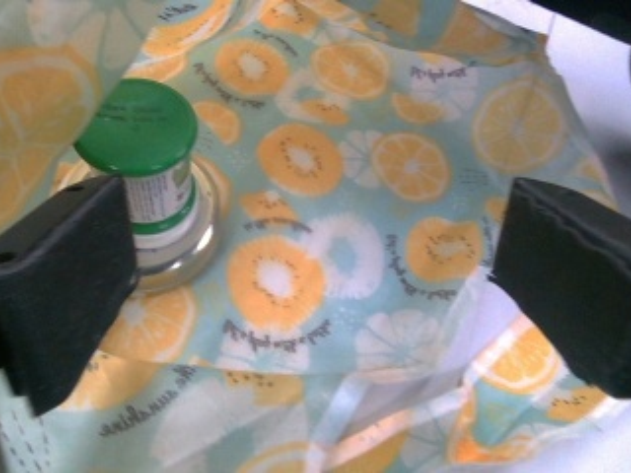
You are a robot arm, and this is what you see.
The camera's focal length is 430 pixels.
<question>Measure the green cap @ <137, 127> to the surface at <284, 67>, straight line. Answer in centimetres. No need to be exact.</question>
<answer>15</answer>
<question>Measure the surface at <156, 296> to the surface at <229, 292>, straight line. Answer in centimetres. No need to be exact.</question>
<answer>3</answer>
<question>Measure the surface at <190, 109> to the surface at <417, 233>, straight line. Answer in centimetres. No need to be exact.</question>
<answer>14</answer>
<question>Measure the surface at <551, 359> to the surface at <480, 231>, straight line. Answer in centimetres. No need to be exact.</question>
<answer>7</answer>
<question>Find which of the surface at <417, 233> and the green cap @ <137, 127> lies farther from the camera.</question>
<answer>surface at <417, 233></answer>
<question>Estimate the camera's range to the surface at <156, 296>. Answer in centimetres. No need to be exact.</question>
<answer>18</answer>
